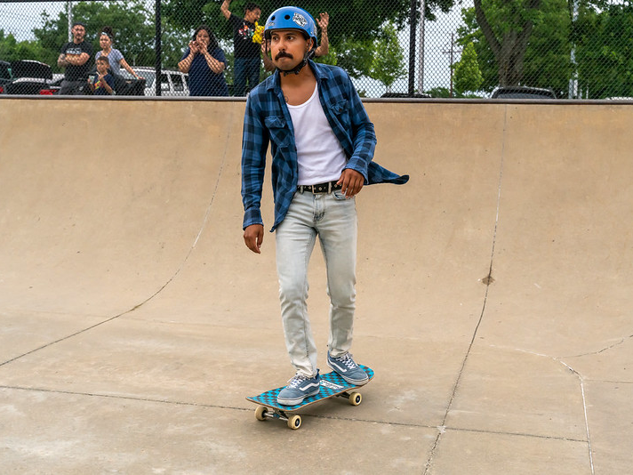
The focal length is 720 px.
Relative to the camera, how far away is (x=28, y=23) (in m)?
9.91

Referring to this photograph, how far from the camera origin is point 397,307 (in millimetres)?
5853

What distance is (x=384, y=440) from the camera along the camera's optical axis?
335 centimetres

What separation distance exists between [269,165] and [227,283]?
195cm

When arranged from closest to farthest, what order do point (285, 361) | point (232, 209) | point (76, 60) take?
point (285, 361), point (232, 209), point (76, 60)

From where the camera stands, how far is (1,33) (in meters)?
10.7

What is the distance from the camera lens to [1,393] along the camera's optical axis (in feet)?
13.2

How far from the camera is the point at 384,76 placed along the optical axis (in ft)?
29.3

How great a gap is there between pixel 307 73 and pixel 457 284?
2.93 metres

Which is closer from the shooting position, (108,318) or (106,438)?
(106,438)

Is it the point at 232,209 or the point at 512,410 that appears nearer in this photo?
the point at 512,410

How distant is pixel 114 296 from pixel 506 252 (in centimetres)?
345

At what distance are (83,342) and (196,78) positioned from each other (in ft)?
16.0

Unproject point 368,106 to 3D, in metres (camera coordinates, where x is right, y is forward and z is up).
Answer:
(0.56, 7.70, 1.40)

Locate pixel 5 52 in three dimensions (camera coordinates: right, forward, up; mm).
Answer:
(-4835, 11136, 2871)

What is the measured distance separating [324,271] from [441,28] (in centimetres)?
368

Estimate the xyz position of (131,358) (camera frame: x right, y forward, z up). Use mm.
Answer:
(-1227, 4745, -798)

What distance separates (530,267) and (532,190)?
928mm

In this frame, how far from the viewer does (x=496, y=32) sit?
10927 mm

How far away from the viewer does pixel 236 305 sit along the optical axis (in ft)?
19.8

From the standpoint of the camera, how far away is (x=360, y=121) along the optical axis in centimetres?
374

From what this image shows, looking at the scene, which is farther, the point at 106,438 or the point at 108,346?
the point at 108,346

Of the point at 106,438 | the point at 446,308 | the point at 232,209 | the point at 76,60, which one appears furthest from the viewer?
the point at 76,60
